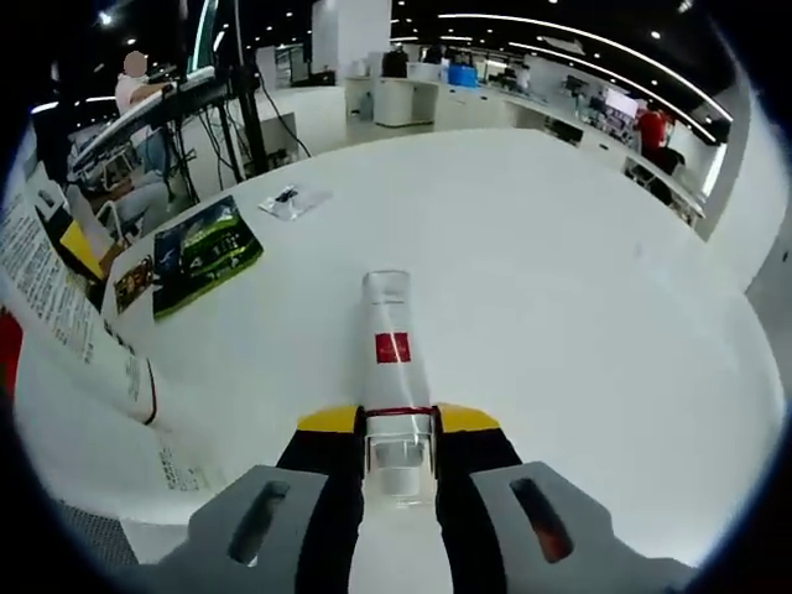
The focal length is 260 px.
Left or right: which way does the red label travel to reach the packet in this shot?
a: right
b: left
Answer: b
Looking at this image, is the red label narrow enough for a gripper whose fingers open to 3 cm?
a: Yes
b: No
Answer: a
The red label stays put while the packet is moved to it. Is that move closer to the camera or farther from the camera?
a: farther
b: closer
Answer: b
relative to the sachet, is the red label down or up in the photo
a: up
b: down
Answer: b
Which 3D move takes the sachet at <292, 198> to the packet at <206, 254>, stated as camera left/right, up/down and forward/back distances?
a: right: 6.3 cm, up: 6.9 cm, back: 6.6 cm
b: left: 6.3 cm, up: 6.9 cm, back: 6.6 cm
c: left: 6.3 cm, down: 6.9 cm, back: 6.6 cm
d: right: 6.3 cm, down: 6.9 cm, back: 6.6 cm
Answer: c
